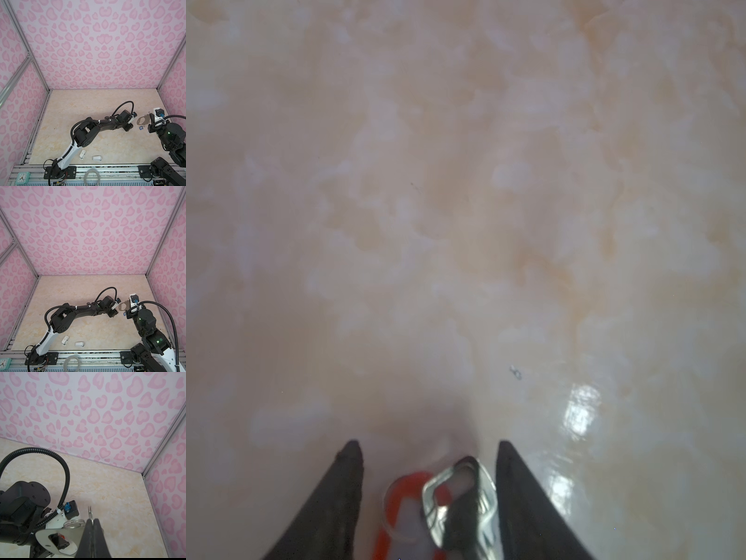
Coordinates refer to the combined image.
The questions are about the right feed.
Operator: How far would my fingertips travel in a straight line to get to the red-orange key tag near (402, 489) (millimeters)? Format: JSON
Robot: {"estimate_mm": 17}
